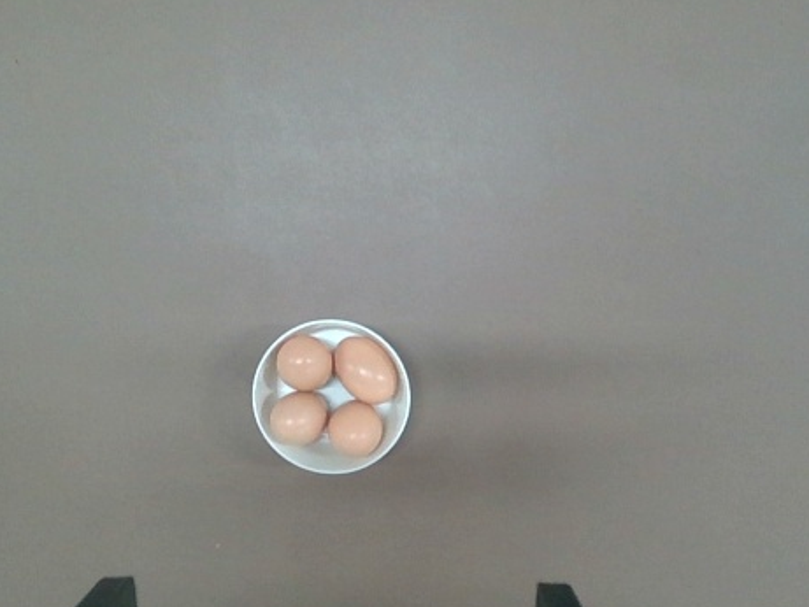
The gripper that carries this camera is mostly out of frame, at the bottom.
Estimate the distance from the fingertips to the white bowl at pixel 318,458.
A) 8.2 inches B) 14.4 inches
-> B)
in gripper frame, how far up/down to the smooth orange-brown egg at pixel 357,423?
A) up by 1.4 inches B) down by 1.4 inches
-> B)
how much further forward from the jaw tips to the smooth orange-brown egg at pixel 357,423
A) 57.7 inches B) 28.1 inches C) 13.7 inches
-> C)
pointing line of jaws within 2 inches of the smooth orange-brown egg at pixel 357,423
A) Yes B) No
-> A)
